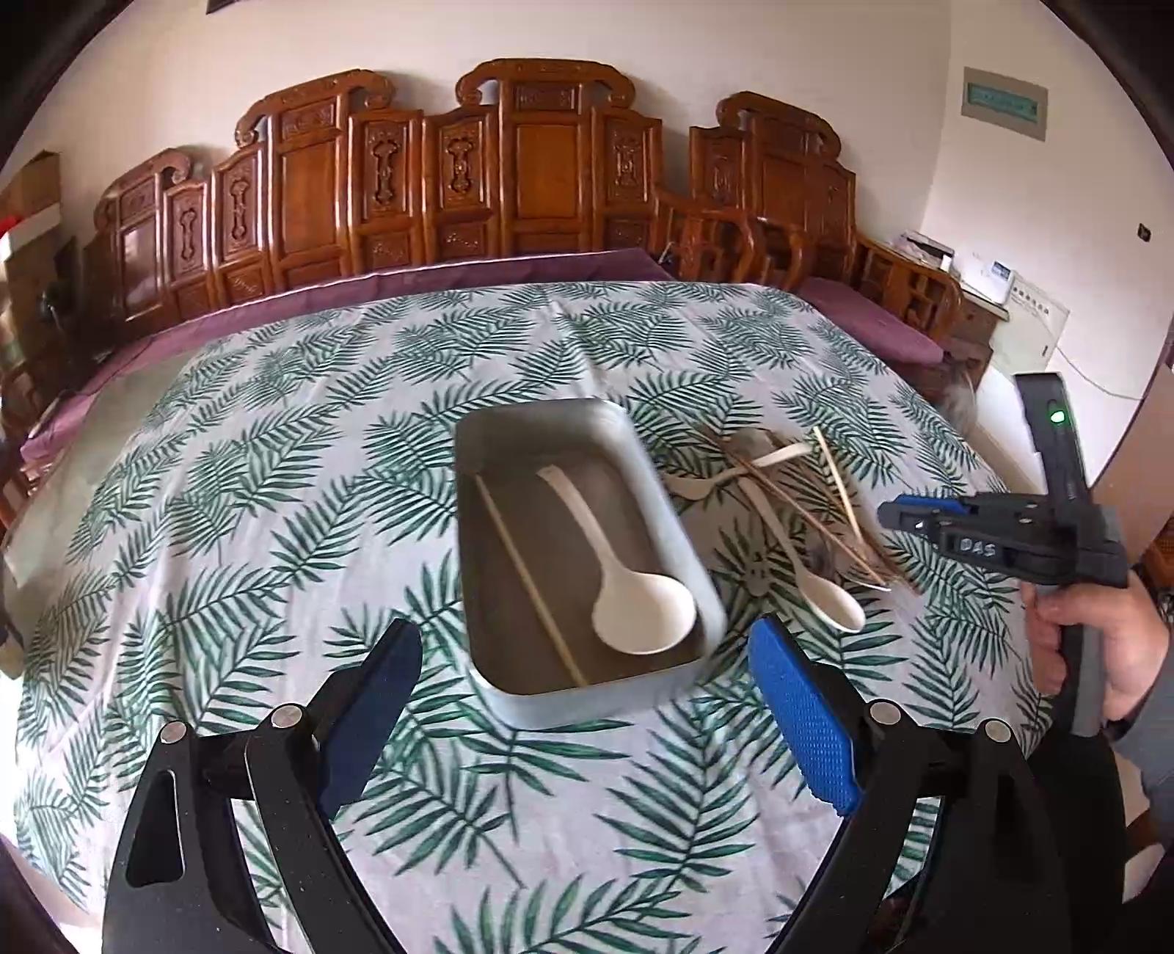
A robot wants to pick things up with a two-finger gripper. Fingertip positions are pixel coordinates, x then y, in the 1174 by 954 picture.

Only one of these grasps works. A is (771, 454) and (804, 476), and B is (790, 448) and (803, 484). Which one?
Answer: B

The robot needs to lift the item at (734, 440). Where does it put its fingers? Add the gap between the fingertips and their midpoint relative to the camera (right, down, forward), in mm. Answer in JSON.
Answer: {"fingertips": [[718, 498], [790, 506]], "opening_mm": 62, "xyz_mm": [132, 3, 335]}

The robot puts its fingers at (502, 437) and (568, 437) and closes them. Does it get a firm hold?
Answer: No

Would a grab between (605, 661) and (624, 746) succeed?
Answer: Yes

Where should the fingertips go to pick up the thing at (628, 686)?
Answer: [[566, 557], [621, 550]]

